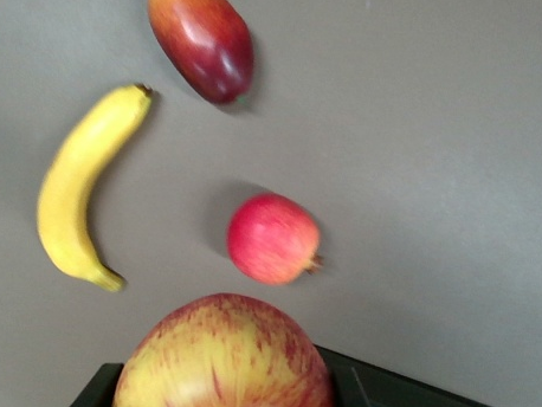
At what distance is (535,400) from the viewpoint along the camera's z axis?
0.473m

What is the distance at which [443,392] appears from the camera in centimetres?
46.8

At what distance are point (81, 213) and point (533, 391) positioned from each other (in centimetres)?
48.3

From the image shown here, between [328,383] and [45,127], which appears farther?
[45,127]

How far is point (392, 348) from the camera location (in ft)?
1.506

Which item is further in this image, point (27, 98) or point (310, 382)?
point (27, 98)

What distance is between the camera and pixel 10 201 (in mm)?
425

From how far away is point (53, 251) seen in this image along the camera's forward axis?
40.1 centimetres

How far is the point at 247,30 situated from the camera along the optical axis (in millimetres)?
383

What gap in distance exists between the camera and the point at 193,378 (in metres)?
0.119

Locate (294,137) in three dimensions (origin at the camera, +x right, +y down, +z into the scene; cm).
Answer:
(2.1, -6.0, 42.6)

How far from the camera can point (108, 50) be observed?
0.410 metres

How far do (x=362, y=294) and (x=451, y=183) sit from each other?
0.440 feet

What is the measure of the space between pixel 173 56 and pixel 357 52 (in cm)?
16.3

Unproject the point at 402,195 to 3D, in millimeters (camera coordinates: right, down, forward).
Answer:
(124, -7, 437)

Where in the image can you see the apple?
(223, 404)

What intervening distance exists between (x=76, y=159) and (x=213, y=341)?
310 millimetres
